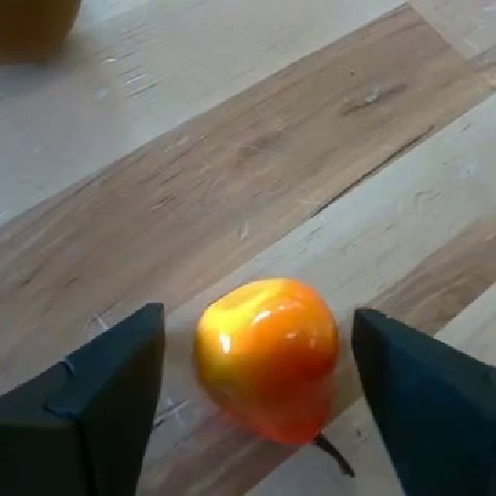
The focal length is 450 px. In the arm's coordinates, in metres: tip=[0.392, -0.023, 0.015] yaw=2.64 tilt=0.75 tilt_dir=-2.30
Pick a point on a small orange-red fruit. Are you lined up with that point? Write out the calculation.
Small orange-red fruit: at (269, 354)
Spot straight below the gripper: (256, 329)
Offset right in the picture ≈ -0.002 m
Offset up in the picture ≈ -0.009 m
Picture right, in the arm's axes = (cos(yaw), sin(yaw)) = (cos(2.64), sin(2.64)) = (-0.877, 0.481)
Picture up, in the arm's axes = (-sin(yaw), cos(yaw)) = (-0.481, -0.877)
Move = offset right × picture right + offset up × picture up = -0.002 × (-0.877, 0.481) + (-0.009) × (-0.481, -0.877) = (0.006, 0.007) m
New position = tip + move = (0.392, -0.023) + (0.006, 0.007) = (0.398, -0.016) m
Distance to move = √(0.006² + 0.007²) = 0.009 m
Lined up (within 0.02 m)? 0.009 < 0.02, so yes
